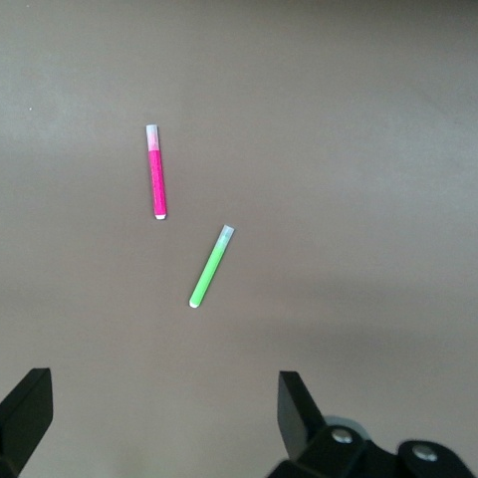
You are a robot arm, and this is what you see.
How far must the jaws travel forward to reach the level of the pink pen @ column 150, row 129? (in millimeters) ~395 mm
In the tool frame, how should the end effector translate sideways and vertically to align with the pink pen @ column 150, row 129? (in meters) Left by 0.047 m, up by 0.169 m
